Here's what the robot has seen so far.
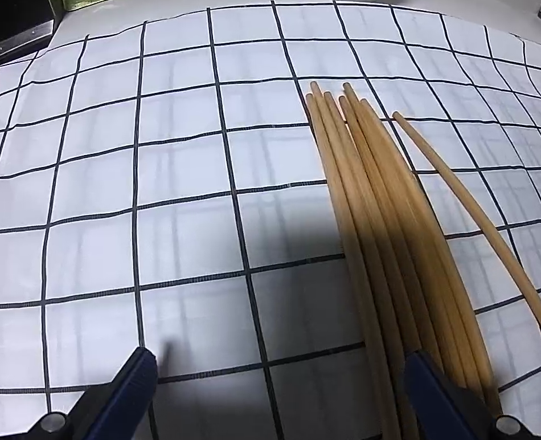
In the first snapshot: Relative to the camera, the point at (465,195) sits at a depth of 7 in.
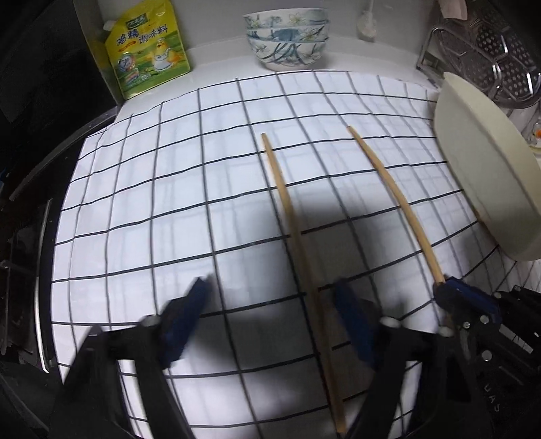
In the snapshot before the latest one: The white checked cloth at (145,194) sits 6 in from the camera.
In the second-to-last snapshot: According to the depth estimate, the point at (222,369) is 5 in from the camera.
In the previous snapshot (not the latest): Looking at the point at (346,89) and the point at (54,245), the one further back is the point at (346,89).
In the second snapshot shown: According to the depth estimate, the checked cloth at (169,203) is 6 in from the camera.
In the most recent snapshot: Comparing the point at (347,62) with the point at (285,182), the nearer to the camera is the point at (285,182).
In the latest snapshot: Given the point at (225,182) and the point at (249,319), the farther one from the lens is the point at (225,182).
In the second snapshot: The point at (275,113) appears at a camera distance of 7 in.
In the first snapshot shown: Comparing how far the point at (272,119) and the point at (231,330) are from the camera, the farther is the point at (272,119).
